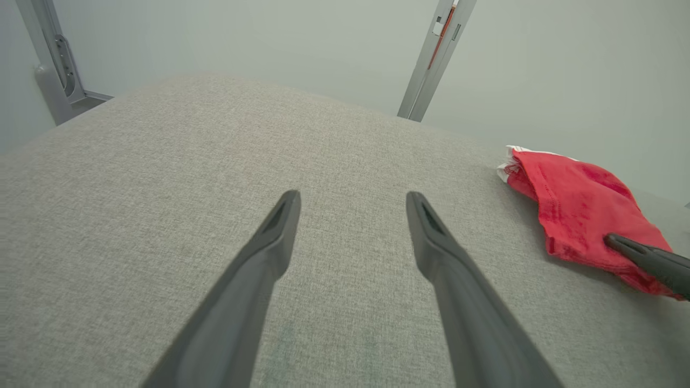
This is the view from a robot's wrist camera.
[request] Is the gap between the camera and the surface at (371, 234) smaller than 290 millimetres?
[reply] yep
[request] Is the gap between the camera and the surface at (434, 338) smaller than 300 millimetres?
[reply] yep
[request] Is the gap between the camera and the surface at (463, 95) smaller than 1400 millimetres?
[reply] yep
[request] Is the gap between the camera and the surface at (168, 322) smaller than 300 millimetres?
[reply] yep
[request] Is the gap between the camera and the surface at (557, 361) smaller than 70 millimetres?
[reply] nope
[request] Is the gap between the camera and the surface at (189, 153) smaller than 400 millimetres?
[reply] yep
